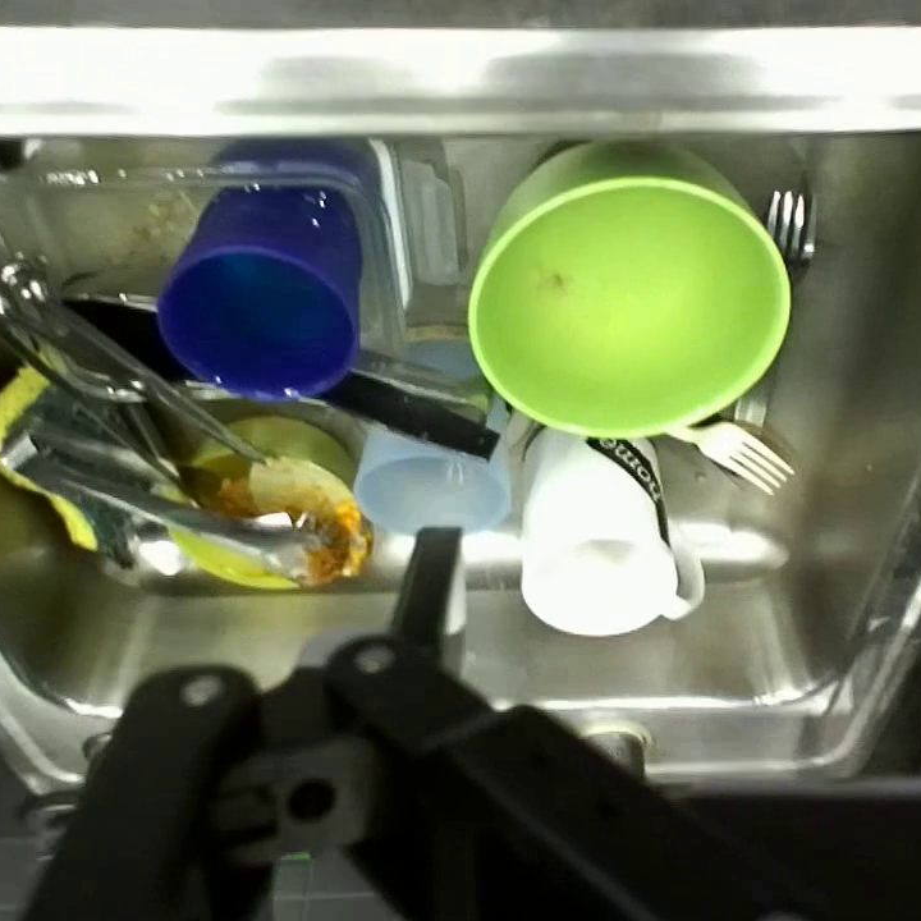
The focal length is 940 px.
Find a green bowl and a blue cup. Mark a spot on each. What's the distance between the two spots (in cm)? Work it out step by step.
Green bowl: at (631, 307), depth: about 47.8 cm
Blue cup: at (273, 283), depth: about 41.9 cm
Gap in the image plane: about 16.5 cm
Depth gap = 47.8 - 41.9 = 5.9 cm
Straight-line distance = sqrt(gap in the image plane^2 + depth gap^2) = sqrt(16.5^2 + 5.9^2) = 17.5 cm
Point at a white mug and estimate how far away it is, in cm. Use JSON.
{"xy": [599, 549], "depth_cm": 52.6}
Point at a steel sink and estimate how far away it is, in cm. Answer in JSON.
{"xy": [622, 85], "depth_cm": 30.2}
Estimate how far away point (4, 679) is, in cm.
54.4
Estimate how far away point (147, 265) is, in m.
0.45
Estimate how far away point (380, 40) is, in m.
0.29
